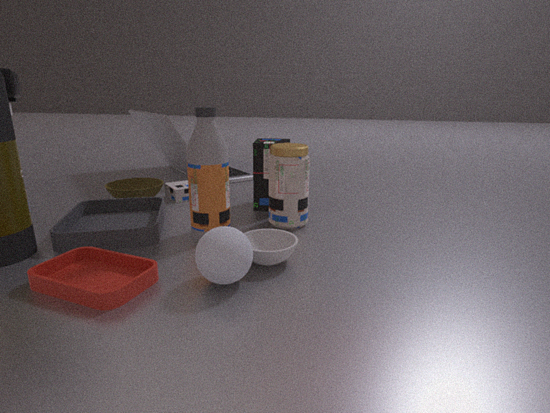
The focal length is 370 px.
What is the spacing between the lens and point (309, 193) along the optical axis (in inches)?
32.64

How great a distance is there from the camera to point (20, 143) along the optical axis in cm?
158.8

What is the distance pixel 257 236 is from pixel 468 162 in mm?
991

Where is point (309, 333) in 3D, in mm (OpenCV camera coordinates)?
(32, 118, 343)

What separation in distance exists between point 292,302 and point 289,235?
13.1 cm

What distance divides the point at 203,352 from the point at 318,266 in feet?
0.68

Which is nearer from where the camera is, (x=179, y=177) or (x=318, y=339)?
(x=318, y=339)

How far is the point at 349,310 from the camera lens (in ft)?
1.25

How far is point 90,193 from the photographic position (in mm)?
816

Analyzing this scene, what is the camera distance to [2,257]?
18.35 inches

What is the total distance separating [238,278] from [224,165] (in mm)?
189

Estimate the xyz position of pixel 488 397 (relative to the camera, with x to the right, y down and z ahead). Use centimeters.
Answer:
(15.8, 14.1, 27.2)

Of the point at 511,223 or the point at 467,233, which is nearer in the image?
the point at 467,233

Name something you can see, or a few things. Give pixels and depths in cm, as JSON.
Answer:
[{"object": "jar", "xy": [289, 185], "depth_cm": 58.0}, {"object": "ball", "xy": [223, 255], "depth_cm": 39.6}, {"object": "tray", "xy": [108, 219], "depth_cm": 63.6}, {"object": "bowl", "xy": [271, 243], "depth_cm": 52.0}]

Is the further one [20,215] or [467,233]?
[467,233]

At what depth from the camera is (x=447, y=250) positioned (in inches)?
20.76

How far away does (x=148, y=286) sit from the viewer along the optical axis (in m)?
0.42

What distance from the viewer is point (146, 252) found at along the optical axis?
51.6 cm
